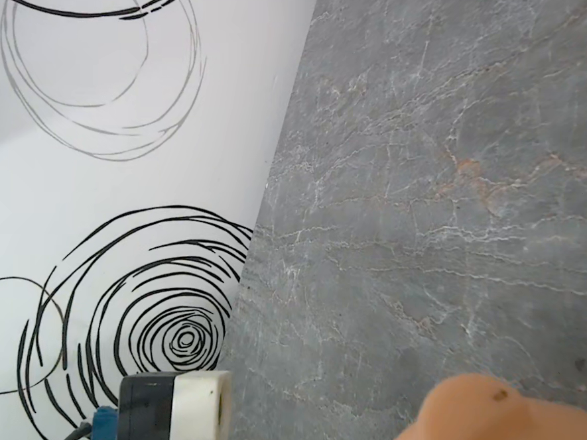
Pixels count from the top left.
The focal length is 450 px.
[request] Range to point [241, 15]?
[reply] 0.509 m
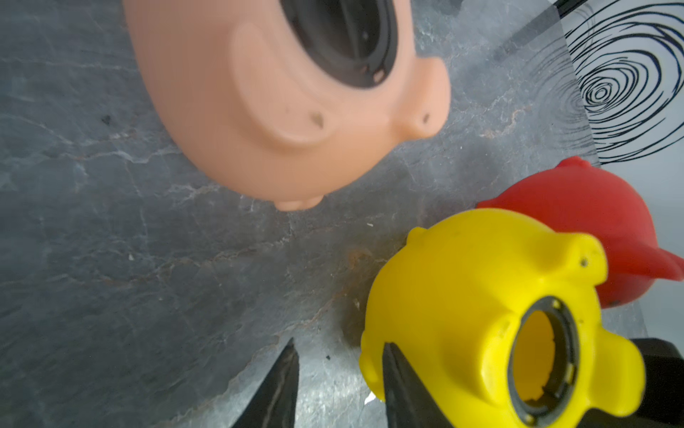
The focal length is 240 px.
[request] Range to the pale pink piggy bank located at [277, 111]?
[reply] 0.052 m
